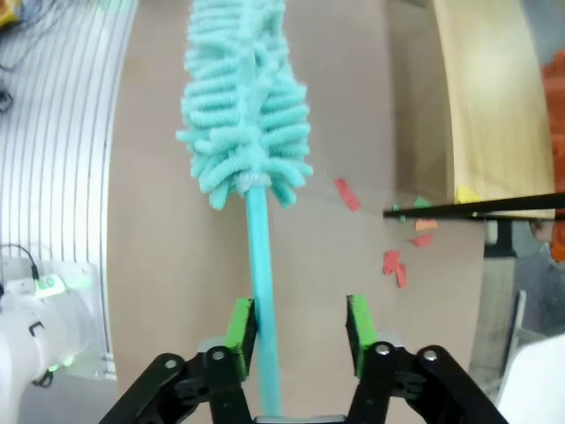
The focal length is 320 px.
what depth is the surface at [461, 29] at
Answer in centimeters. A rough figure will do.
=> 26
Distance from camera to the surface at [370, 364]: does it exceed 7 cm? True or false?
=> true
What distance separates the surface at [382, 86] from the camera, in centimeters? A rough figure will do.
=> 42
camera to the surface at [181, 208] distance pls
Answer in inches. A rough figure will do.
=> 17
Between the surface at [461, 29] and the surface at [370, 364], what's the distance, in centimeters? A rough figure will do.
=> 35
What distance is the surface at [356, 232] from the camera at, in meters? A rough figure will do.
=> 0.43
